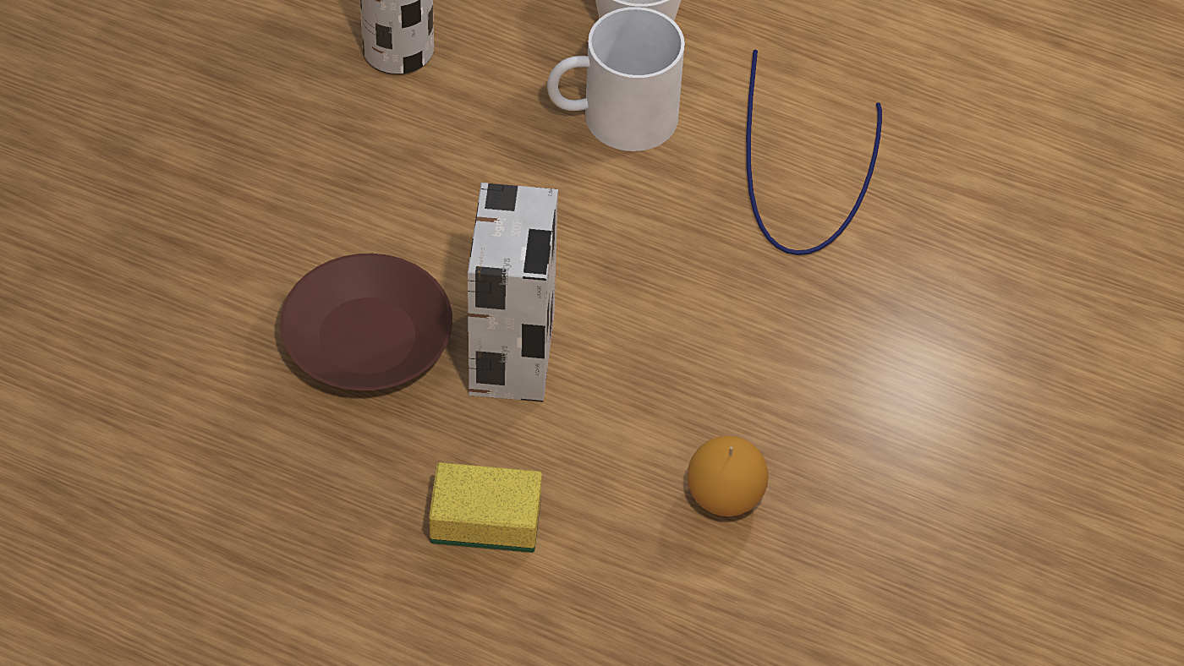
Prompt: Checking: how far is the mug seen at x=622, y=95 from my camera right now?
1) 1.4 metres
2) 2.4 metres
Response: 2

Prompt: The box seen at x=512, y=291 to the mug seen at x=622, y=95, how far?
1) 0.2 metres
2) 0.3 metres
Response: 2

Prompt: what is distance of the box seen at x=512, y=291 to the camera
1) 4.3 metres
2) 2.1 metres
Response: 2

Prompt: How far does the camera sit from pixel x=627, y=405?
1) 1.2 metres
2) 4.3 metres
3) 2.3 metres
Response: 3

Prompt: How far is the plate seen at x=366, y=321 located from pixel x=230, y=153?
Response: 0.2 metres

